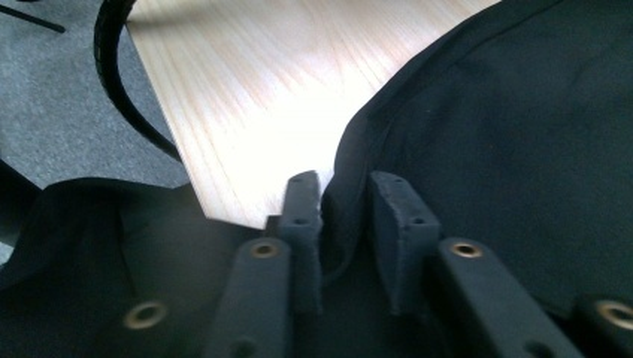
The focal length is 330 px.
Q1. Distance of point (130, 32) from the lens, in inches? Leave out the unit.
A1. 6.5

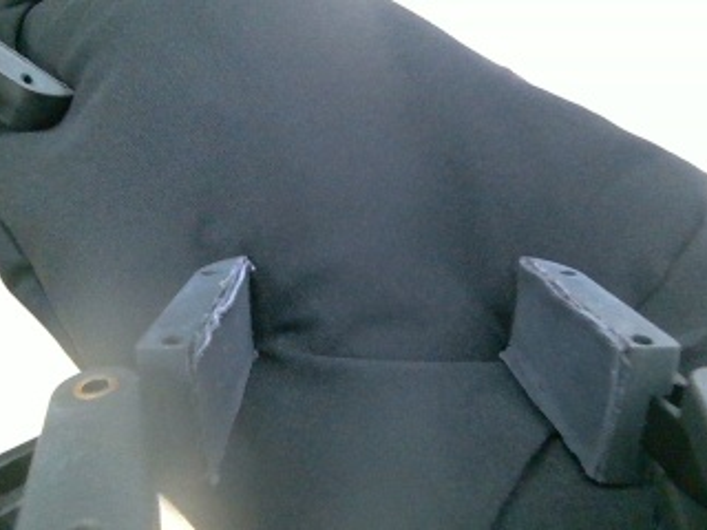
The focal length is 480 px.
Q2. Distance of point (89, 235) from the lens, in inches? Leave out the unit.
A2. 5.1

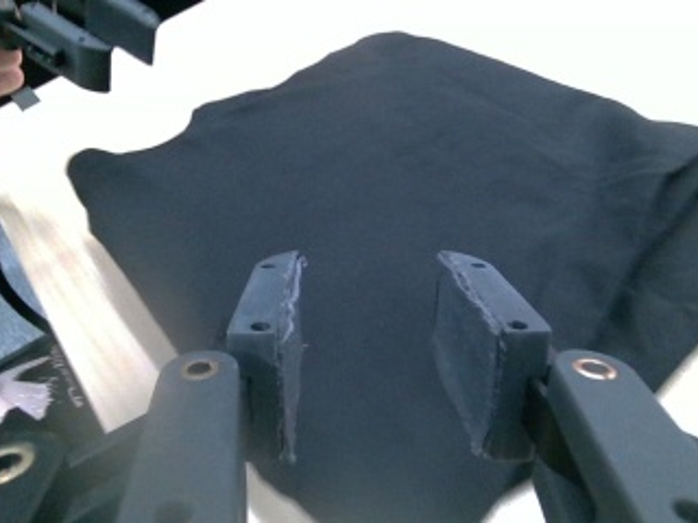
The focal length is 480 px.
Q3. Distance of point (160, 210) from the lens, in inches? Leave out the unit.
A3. 12.2

